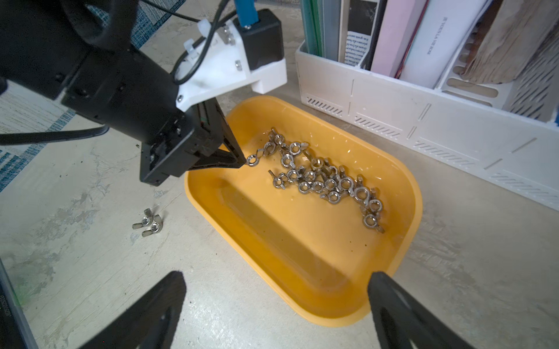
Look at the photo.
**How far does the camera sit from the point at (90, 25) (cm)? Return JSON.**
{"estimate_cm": 11.0}

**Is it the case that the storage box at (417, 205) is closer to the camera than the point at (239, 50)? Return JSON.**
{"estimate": false}

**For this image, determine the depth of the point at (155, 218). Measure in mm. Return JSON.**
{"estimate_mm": 300}

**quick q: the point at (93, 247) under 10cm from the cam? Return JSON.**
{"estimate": false}

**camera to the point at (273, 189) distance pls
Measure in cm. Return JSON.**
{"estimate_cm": 28.7}

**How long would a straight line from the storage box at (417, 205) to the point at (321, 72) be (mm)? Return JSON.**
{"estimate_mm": 179}

